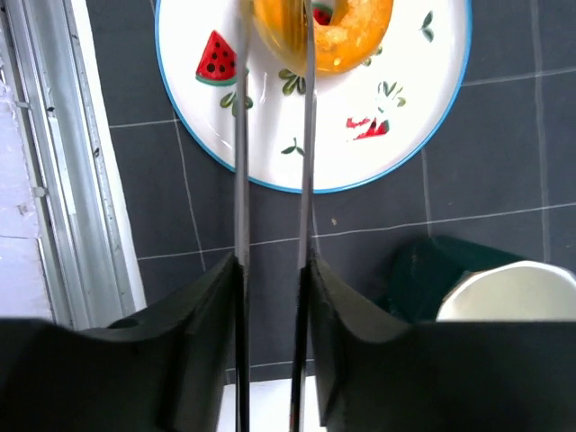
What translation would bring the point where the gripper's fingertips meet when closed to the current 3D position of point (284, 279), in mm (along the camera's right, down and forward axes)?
(4, 28, 122)

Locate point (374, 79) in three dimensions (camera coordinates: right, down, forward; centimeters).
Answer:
(6.1, -9.9, 24.6)

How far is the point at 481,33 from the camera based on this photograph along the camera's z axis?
247 millimetres

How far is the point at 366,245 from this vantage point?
26.8 centimetres

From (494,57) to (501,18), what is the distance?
26 millimetres

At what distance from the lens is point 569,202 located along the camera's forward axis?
0.868 ft

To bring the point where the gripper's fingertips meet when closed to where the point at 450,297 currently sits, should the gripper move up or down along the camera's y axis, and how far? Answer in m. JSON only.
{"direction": "down", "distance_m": 0.019}

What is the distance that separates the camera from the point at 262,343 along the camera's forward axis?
277 millimetres

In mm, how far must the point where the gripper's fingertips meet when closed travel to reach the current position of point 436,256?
117

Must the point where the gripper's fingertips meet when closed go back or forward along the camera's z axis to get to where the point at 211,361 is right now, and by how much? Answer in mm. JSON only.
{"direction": "back", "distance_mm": 51}

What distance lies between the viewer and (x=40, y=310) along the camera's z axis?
0.888 feet

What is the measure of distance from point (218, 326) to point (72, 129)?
0.736ft

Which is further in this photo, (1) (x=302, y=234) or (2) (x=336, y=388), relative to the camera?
(1) (x=302, y=234)

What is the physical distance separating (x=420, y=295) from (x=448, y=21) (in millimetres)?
185

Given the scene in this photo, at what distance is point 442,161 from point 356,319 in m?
0.21

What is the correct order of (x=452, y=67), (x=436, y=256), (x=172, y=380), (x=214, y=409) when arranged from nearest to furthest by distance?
(x=172, y=380) < (x=214, y=409) < (x=436, y=256) < (x=452, y=67)

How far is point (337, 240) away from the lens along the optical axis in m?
0.27

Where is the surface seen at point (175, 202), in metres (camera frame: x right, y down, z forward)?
(-0.084, -0.014, 0.262)

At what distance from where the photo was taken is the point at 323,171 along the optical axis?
253 mm

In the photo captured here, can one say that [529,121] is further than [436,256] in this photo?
Yes

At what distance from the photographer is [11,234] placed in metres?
0.26

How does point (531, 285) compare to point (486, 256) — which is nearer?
point (531, 285)

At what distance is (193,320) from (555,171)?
29.2cm

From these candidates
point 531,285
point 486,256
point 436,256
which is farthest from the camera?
point 436,256

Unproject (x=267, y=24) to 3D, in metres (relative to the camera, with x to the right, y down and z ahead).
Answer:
(-0.011, -0.108, 0.192)

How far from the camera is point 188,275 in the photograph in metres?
0.27

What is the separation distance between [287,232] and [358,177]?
0.07m
